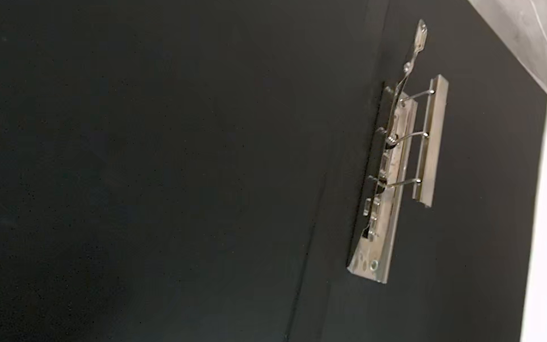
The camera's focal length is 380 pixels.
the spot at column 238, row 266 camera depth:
5.8 in
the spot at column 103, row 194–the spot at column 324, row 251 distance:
3.3 in
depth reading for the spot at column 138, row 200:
5.3 in
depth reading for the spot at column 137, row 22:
5.5 in
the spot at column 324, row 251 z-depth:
6.6 in
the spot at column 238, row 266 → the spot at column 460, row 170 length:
6.3 in
